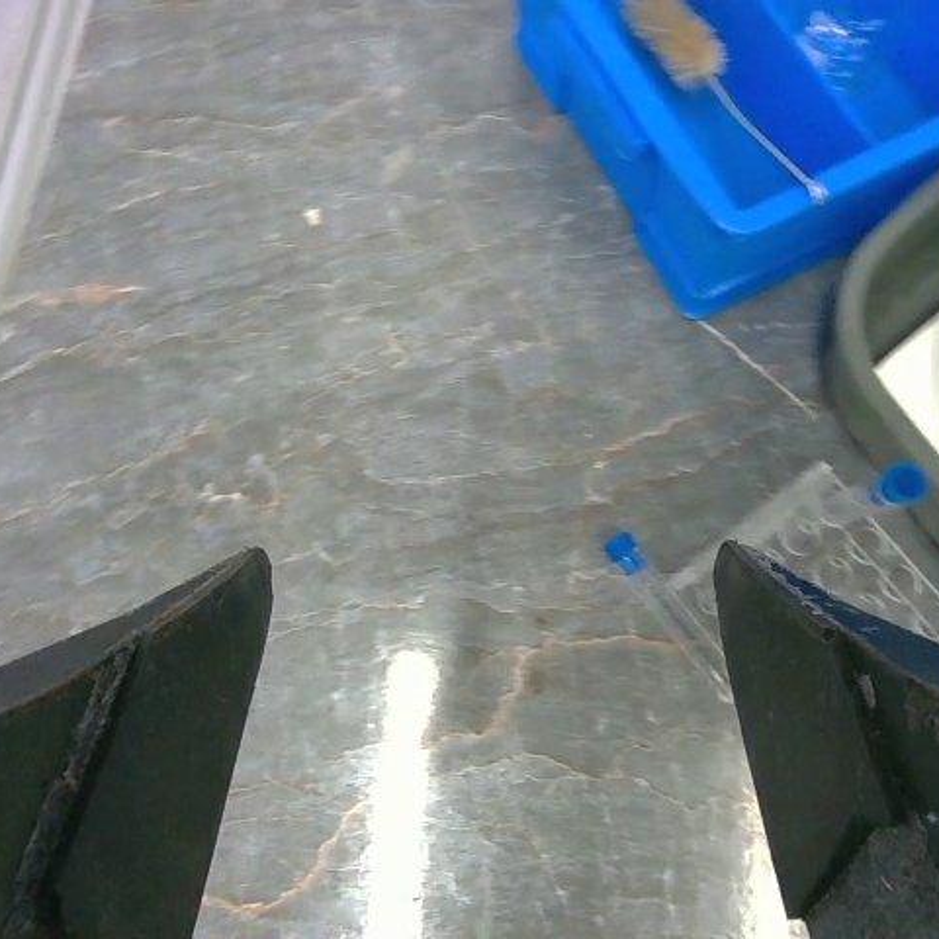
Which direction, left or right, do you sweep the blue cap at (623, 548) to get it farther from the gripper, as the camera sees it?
right
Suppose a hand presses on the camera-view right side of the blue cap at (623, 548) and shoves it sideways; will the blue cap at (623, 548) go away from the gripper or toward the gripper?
toward the gripper
